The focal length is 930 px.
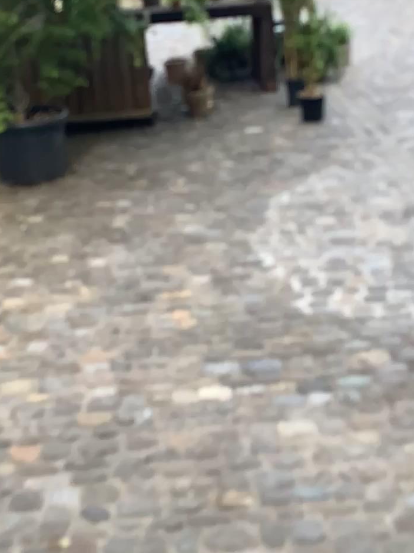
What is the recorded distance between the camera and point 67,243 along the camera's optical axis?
4.45m

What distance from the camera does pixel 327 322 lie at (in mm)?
3472

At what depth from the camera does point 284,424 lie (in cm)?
285

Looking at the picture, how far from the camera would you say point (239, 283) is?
12.7ft

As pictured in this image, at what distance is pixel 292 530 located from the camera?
240 cm

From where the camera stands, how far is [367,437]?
9.06 ft

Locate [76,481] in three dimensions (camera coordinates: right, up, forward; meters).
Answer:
(-0.36, -0.56, 2.64)

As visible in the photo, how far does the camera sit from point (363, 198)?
4724 millimetres

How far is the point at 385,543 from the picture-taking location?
2337 millimetres

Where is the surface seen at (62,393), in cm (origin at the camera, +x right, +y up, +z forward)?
(-47, -38, 309)

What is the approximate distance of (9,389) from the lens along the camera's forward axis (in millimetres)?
3143
